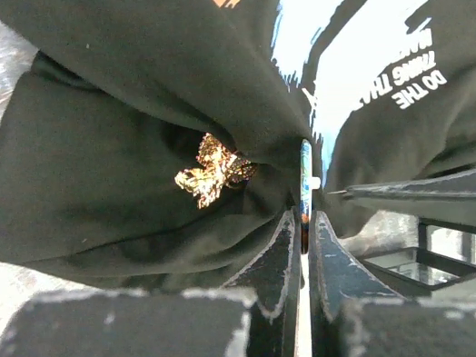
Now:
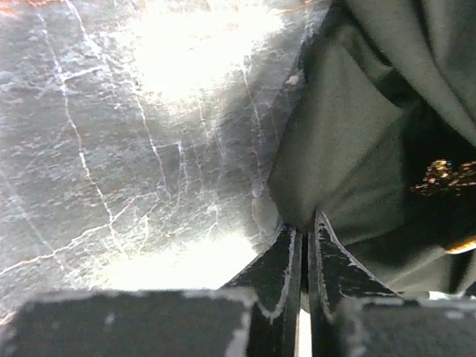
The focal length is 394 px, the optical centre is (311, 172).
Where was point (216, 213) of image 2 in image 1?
hidden
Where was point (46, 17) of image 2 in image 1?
out of view
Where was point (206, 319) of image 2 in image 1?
on the gripper
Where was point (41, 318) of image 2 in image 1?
on the gripper
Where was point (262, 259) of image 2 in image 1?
on the gripper
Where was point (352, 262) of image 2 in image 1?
on the gripper
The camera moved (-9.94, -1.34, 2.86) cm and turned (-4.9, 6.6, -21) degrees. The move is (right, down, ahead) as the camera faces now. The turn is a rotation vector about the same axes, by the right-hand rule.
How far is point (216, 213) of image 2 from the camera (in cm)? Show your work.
Match in image 1: hidden, so can't triangulate
Estimated depth ≈ 14.0 cm
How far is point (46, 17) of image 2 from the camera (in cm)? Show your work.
Match in image 1: out of view, so can't triangulate
Estimated depth ≈ 8.9 cm
